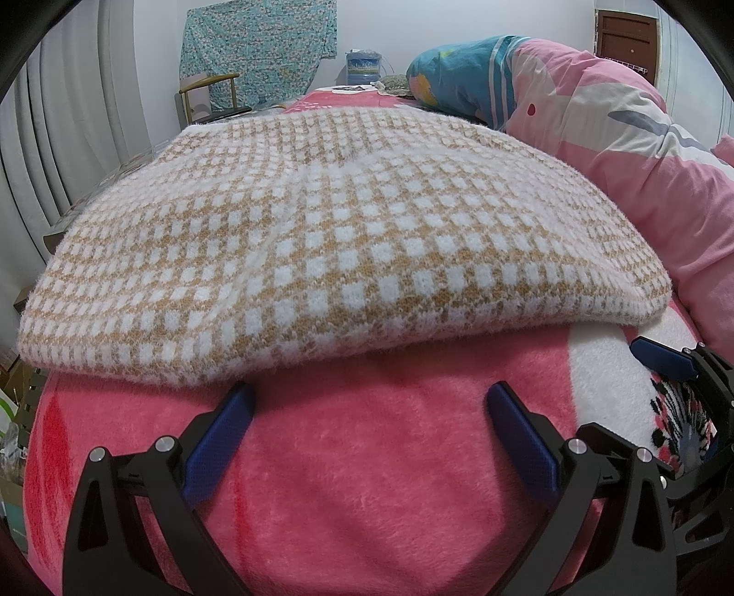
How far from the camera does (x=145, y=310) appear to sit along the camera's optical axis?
0.328 feet

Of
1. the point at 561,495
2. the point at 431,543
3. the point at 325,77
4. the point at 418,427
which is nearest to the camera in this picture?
the point at 561,495

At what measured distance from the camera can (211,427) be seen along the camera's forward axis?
0.07 metres

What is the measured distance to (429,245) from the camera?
10.0 centimetres

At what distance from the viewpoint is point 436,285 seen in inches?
3.76

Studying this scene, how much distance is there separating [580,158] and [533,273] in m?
0.40

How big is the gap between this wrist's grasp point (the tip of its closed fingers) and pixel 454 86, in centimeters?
86.8

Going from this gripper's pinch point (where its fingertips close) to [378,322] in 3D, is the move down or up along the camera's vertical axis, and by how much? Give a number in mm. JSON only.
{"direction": "up", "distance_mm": 31}

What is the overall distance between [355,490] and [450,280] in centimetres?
7.9

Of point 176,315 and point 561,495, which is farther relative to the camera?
point 176,315

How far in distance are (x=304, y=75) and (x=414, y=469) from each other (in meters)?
4.10

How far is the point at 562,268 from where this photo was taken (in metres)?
0.10

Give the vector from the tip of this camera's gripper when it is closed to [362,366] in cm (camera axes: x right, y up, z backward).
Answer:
(-0.2, 1.3, 1.8)

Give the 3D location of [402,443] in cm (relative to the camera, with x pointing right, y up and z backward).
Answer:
(1.2, -4.7, -9.3)

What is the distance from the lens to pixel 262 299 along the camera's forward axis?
0.10m

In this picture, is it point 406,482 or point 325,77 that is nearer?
point 406,482

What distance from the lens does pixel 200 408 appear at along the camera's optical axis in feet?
0.32

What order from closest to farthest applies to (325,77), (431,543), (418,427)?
1. (431,543)
2. (418,427)
3. (325,77)

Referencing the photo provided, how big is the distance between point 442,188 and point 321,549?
6.24 inches

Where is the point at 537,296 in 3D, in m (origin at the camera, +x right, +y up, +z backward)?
(0.069, 0.006, -0.100)

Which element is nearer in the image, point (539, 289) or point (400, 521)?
point (400, 521)

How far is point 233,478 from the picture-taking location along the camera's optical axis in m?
0.08

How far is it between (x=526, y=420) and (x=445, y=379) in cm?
3.8

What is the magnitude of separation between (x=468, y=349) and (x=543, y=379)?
0.04 metres

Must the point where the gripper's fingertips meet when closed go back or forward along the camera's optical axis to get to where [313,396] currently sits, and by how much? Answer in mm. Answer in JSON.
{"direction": "back", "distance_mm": 26}

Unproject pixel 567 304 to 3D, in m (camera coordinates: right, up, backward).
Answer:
(0.089, 0.003, -0.103)

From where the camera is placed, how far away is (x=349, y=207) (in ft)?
0.41
